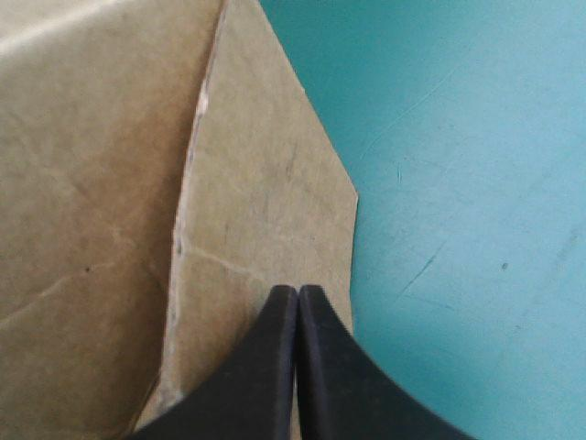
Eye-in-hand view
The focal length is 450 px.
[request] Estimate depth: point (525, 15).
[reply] Approximately 28 cm.
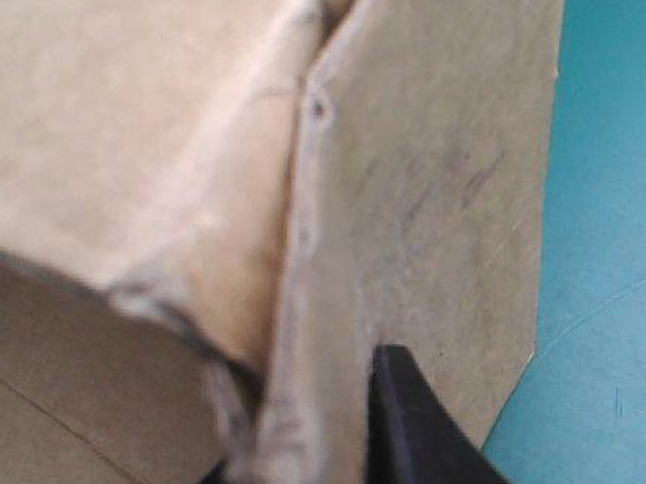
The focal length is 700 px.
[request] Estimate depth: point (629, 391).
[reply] Approximately 21 cm.
